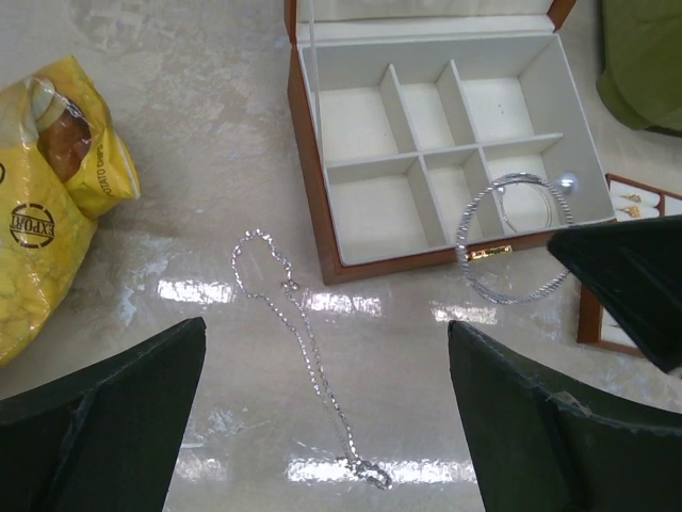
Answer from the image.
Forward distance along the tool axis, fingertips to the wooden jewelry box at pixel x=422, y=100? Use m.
About 0.275 metres.
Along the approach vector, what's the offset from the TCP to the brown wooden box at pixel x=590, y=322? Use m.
About 0.113 metres.
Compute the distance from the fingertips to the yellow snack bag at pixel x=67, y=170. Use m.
About 0.201 metres.
